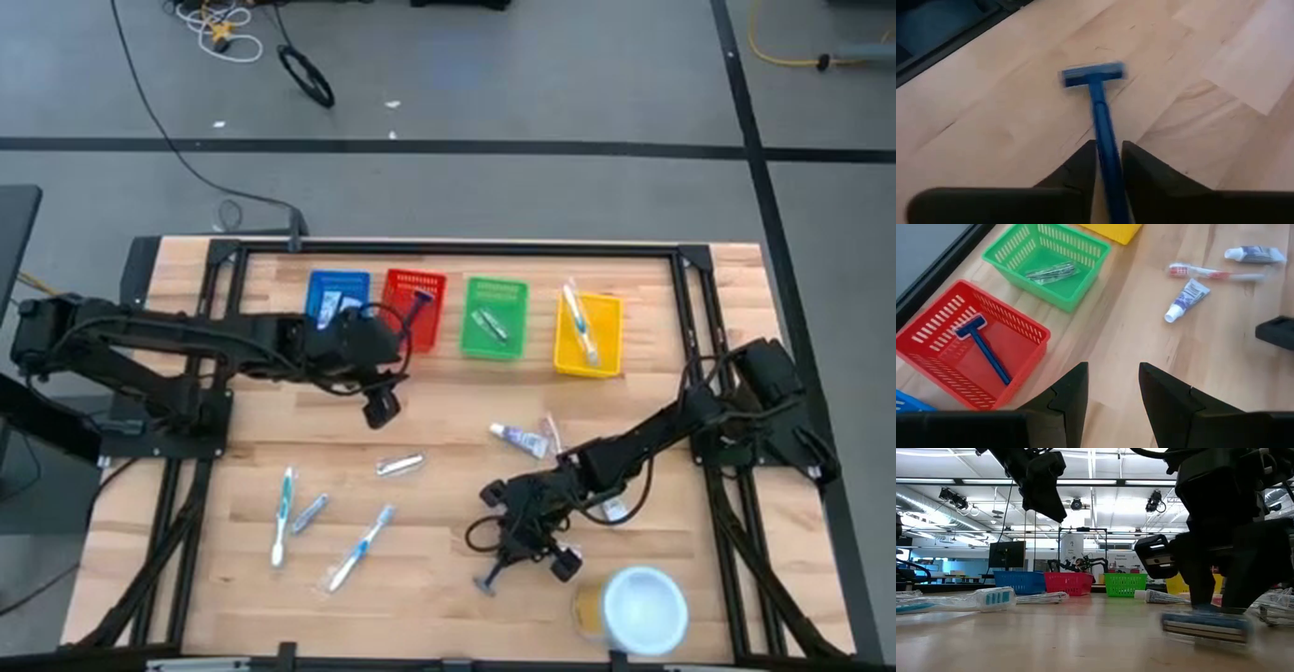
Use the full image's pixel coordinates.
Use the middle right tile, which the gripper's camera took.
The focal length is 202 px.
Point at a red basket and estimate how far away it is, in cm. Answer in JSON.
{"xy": [943, 367], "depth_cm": 25.6}
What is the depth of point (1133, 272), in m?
0.341
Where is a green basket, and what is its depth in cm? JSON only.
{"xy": [1075, 249], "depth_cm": 32.2}
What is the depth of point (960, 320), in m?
0.281
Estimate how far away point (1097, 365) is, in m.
0.278
